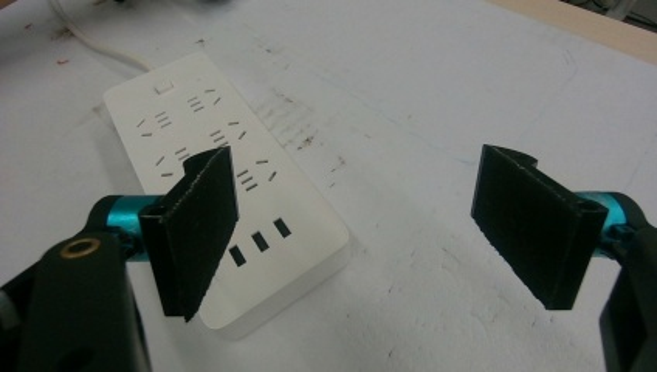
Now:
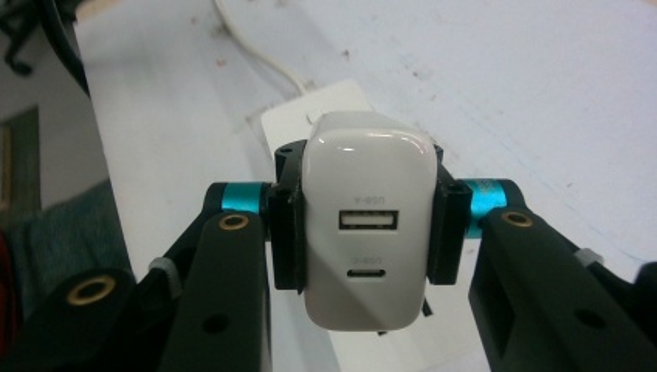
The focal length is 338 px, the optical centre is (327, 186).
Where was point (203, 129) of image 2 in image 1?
[41, 125]
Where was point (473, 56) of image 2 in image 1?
[318, 32]
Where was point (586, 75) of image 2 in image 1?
[410, 36]
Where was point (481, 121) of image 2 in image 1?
[330, 80]
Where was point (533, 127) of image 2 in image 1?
[375, 78]
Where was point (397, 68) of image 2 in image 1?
[251, 48]
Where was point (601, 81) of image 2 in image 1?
[421, 39]
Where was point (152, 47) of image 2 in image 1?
out of view
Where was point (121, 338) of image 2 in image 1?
on the gripper
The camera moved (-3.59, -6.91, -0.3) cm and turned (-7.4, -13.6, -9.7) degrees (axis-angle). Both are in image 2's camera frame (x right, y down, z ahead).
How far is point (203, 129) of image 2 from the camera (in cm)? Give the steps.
Match in image 1: (41, 125)
Lens distortion: small
With the camera's turn undone = (41, 125) rotated by (7.4, 13.6, 9.7) degrees = (165, 55)
Parallax in y = 55 - 129 = -74 px
Pixels from centre = 55 - 186 = -131 px
Depth = (focal length × move down - pixels from centre × move ahead) / parallax = (338 × (-6.91) - (-131) × (-0.3)) / (-74) = (-2335.58 - 39.3) / (-74) = -2374.88 / (-74) = 32.1 cm
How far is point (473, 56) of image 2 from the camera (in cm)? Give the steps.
Match in image 1: (318, 32)
Lens distortion: small
With the camera's turn undone = (318, 32) rotated by (7.4, 13.6, 9.7) degrees = (435, -23)
Parallax in y = -23 - 56 = -79 px
Pixels from centre = -23 - 186 = -209 px
Depth = (focal length × move down - pixels from centre × move ahead) / parallax = (338 × (-6.91) - (-209) × (-0.3)) / (-79) = (-2335.58 - 62.7) / (-79) = -2398.28 / (-79) = 30.4 cm
